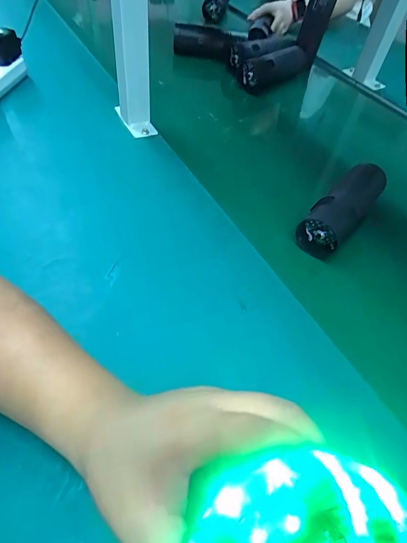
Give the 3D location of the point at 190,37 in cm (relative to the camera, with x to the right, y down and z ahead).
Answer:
(-2.9, -50.6, 75.3)

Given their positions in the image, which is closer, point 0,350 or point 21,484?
point 0,350

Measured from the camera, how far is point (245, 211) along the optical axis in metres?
1.11

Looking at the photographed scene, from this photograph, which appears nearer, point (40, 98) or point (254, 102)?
point (40, 98)

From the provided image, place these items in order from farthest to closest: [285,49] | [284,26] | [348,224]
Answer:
1. [284,26]
2. [285,49]
3. [348,224]

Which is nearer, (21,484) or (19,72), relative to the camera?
(21,484)

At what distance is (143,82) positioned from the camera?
1.704ft

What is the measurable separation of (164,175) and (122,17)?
21.0cm

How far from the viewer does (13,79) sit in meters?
0.61

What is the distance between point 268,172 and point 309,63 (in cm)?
31.8

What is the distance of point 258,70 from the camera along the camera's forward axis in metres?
0.69

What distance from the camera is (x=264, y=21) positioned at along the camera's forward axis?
81.1 cm

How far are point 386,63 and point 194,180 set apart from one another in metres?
0.57

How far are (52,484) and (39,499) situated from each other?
0.01 m

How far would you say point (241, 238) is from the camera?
1.428 ft

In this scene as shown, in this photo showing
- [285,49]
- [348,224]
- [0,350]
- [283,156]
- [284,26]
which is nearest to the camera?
[0,350]

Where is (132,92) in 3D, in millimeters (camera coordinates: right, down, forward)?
(-110, -275, 534)

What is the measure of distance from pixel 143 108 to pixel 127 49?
8.1cm

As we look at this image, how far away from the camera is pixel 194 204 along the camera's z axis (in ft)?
1.59

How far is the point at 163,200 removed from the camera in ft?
1.69

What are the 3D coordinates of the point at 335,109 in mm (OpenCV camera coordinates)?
(324, -396, 850)

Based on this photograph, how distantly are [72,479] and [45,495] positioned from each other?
0.067 ft

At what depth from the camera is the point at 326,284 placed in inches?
35.80
